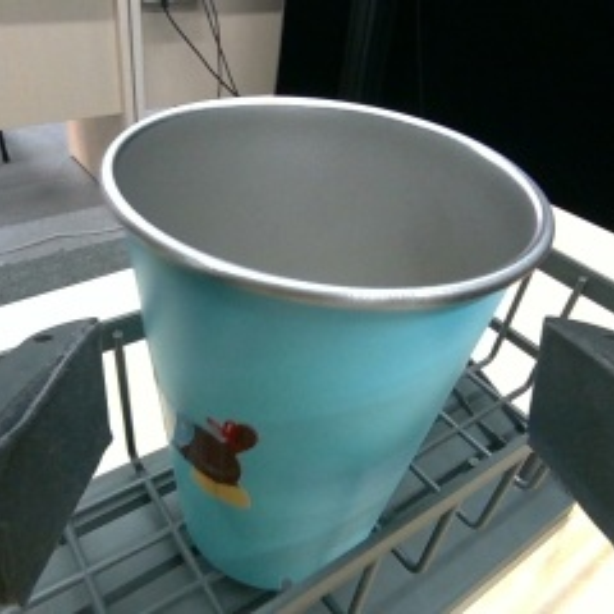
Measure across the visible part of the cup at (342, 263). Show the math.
True size ≈ 10.0 cm
Opposite edges: (301, 97), (397, 484)
Size in pixels = √((397 - 301)² + (484 - 97)²) = 399 px
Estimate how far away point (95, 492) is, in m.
0.185
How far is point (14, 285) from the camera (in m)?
1.370
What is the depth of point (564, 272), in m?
0.207
